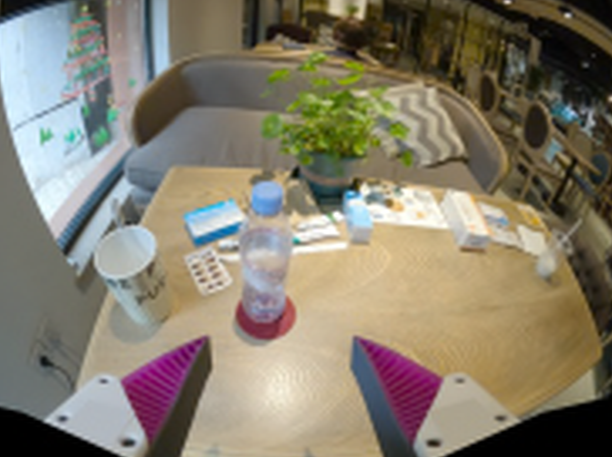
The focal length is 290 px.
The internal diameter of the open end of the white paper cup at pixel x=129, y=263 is 8.4 cm.
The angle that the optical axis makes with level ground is 43°.
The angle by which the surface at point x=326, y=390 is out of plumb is 90°.
